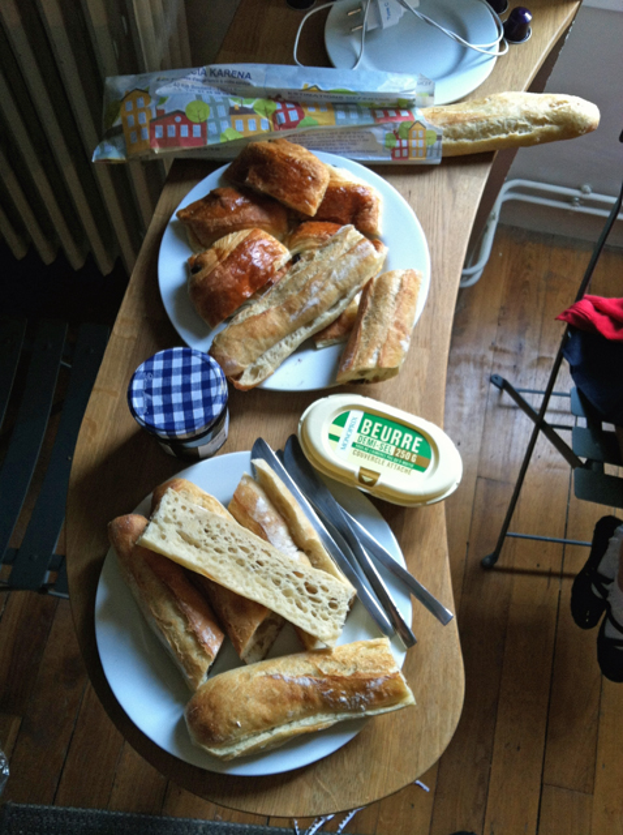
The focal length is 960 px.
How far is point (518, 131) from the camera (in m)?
1.028
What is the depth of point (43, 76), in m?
1.235
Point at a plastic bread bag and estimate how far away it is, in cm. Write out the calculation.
Position in the image: (267, 116)
Opposite edges: (106, 114), (439, 129)
Apparent size = sqrt((439 - 106)**2 + (129 - 114)**2) = 333 px
Physical size ~ 35.4 cm
Distance = focal length * physical size / apparent size = 960 * 35.4 / 333 = 102.1 cm
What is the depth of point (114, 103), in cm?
102.3
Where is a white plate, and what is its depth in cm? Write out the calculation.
Position in the image: (160, 675)
Opposite edges: (124, 709), (390, 529)
Apparent size = sqrt((390 - 124)**2 + (709 - 529)**2) = 321 px
Physical size ~ 26.8 cm
Distance = focal length * physical size / apparent size = 960 * 26.8 / 321 = 80.1 cm
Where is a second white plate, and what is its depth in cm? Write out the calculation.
Position in the image: (306, 355)
Opposite edges: (166, 308), (426, 245)
Apparent size = sqrt((426 - 166)**2 + (308 - 245)**2) = 268 px
Physical size ~ 26.4 cm
Distance = focal length * physical size / apparent size = 960 * 26.4 / 268 = 94.6 cm
